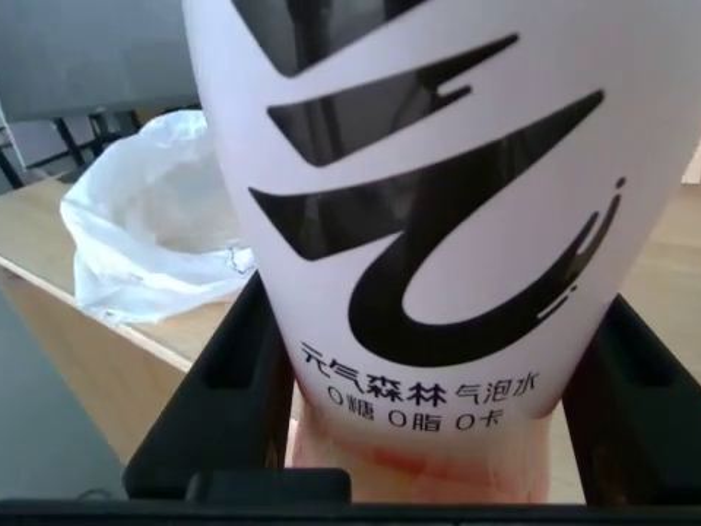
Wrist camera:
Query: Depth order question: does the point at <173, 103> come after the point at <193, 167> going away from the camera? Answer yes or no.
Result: yes
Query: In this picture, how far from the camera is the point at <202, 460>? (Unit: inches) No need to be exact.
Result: 3
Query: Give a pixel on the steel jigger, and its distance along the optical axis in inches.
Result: not in view
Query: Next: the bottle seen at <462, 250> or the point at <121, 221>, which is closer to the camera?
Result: bottle seen at <462, 250>
